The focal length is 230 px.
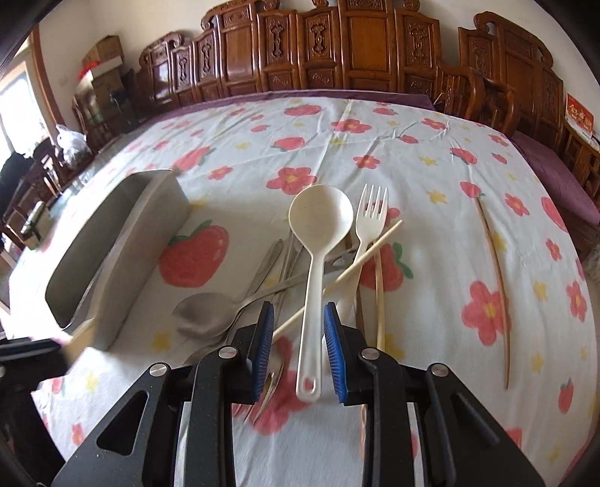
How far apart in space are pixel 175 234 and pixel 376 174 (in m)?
0.24

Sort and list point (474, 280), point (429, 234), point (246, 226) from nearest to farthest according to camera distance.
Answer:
point (474, 280) < point (429, 234) < point (246, 226)

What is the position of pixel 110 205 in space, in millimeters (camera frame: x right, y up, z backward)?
(-251, 64, -228)

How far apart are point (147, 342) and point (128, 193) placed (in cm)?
21.5

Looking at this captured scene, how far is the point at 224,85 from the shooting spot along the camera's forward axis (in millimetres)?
1051

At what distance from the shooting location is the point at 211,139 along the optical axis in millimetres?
384

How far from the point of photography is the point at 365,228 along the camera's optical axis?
0.627ft

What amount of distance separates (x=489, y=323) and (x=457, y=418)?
0.13 m

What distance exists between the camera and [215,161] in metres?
0.32

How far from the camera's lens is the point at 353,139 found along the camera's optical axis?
0.31 meters

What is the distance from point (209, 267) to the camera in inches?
7.72

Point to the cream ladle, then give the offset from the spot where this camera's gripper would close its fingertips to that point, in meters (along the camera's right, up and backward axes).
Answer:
(314, 263), offset (0.010, 0.029, -0.031)

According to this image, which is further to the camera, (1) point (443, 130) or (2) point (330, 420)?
(1) point (443, 130)

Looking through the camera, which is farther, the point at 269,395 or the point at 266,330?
the point at 269,395

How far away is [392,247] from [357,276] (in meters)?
0.04

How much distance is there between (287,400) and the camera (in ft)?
0.41

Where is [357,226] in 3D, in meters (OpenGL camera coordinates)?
(0.051, 0.022, -0.194)

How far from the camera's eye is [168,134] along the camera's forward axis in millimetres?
482
